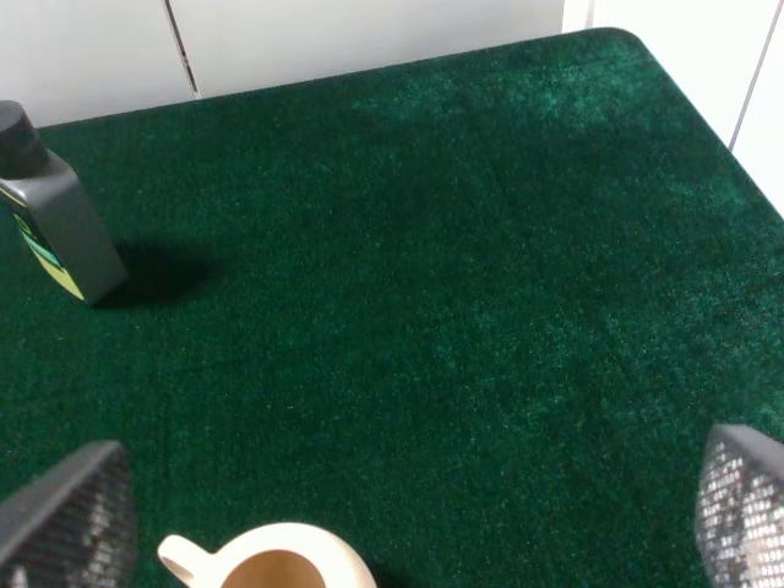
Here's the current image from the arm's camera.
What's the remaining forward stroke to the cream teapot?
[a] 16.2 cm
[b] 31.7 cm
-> a
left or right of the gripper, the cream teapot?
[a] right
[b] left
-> b
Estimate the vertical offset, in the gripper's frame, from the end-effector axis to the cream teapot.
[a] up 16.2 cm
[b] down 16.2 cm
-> b
